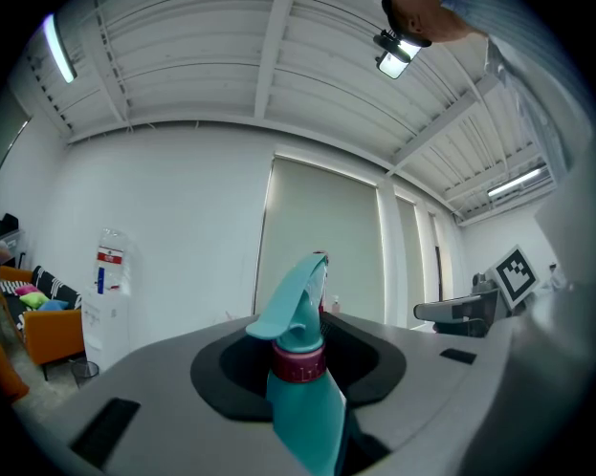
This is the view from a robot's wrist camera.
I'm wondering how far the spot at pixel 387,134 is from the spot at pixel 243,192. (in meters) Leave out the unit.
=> 1.9
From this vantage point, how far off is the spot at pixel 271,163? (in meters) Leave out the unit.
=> 1.4
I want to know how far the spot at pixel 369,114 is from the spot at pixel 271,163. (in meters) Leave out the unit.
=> 1.3
